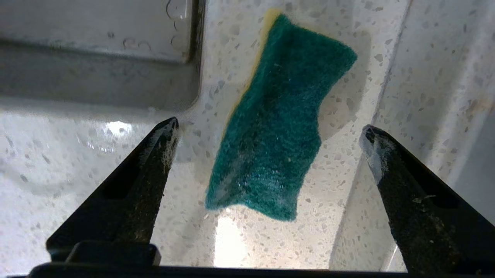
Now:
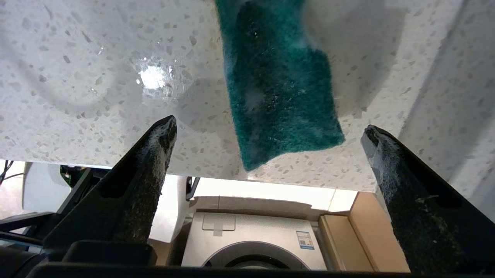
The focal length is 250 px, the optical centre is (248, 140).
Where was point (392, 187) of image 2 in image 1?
on the gripper
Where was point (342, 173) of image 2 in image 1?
[296, 254]
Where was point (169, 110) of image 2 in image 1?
hidden
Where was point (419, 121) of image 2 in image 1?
[355, 209]
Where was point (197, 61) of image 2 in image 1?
hidden
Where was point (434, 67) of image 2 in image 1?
[360, 165]
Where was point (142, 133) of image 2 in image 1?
hidden
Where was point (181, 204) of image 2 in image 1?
hidden
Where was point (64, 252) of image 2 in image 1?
on the gripper
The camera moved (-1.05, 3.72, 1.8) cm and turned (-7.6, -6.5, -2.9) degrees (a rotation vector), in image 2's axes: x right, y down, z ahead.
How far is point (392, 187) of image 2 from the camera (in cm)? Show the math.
In image 1: it moves with the camera, so can't triangulate
Depth: about 9.6 cm
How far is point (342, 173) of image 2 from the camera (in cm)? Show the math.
In image 1: (296, 254)
Lens distortion: small
Without the rotation = (296, 254) rotated by (7.6, 6.5, 2.9) degrees = (318, 221)
Disparity in y = 221 - 173 = 48 px
Pixels from centre = 221 - 140 = 81 px
Depth = (focal length * move down - pixels from centre * move ahead) / disparity = (250 * 3.72 - 81 * 1.8) / 48 = (930 - 145.8) / 48 = 784.2 / 48 = 16.3 cm
